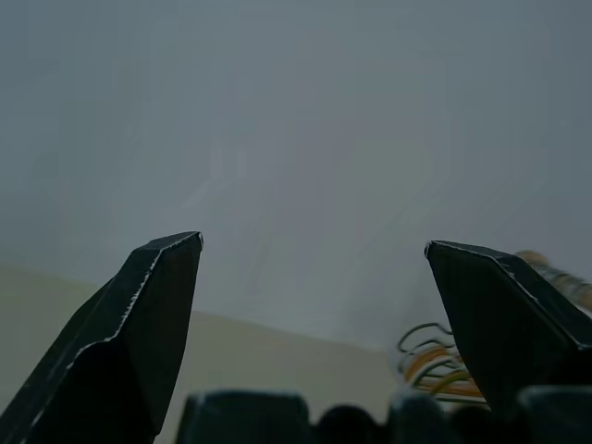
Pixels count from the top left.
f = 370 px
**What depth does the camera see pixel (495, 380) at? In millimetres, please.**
75 mm

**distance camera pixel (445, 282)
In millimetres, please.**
96 mm

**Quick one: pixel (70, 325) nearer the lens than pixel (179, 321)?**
yes

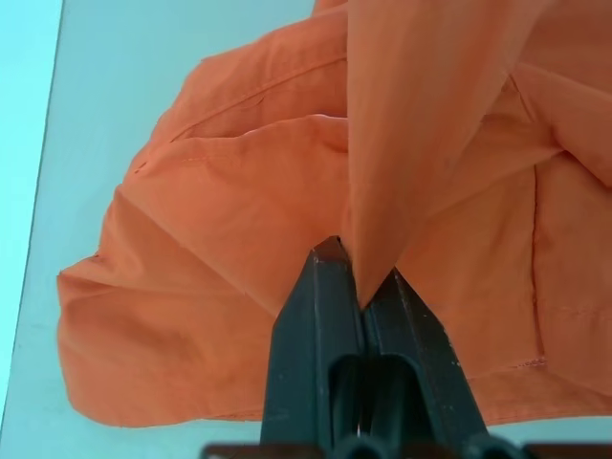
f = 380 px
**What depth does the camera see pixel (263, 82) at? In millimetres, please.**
115 mm

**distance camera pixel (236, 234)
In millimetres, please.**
108 mm

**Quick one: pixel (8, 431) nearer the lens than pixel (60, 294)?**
no

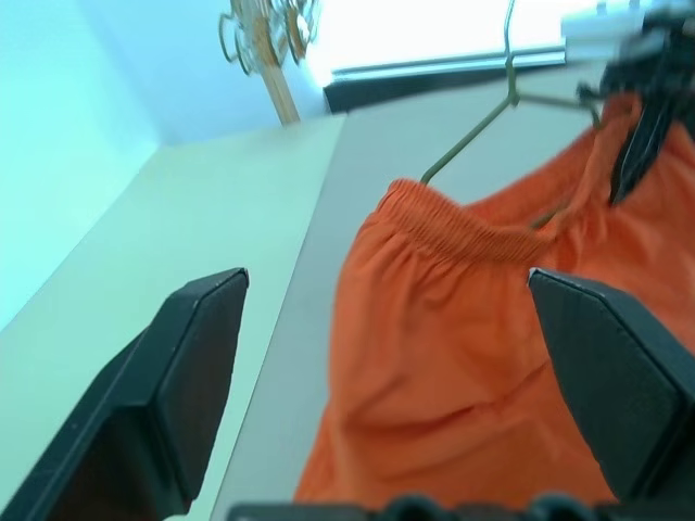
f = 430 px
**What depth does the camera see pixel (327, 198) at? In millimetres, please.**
591 mm

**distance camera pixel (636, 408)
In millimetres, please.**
68 mm

